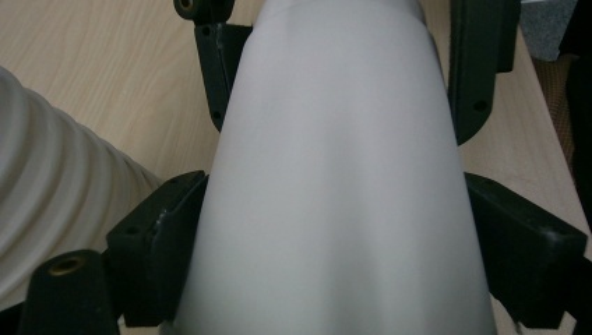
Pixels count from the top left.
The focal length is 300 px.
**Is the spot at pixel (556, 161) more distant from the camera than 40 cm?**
Nope.

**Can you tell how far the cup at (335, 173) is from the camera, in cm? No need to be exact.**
6 cm.

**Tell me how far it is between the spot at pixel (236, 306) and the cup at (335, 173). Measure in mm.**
That's roughly 31 mm.

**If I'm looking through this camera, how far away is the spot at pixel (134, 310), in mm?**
66 mm, roughly.

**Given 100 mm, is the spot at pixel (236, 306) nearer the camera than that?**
Yep.

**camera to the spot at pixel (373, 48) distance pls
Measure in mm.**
It's roughly 67 mm from the lens.

